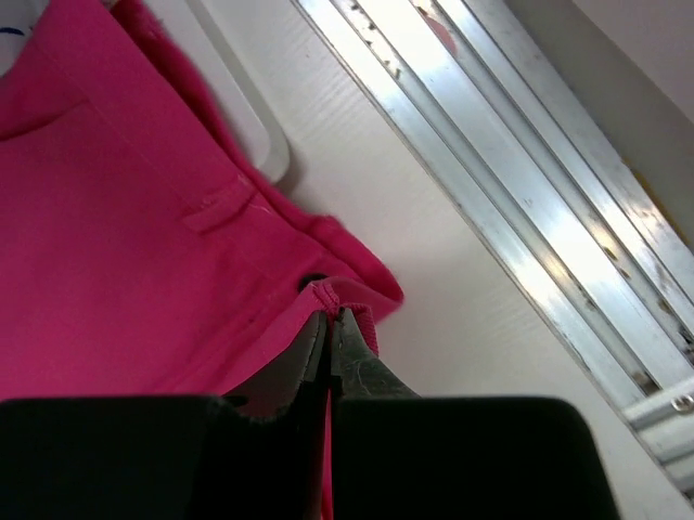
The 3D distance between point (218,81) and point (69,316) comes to 0.18 m.
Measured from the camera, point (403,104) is 0.22 m away.
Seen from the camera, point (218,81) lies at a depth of 0.22 m.
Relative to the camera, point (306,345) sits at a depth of 0.11 m.
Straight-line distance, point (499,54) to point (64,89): 0.22 m.
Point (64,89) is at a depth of 0.22 m.
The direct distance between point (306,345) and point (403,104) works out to 0.16 m.
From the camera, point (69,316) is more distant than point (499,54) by 0.06 m.
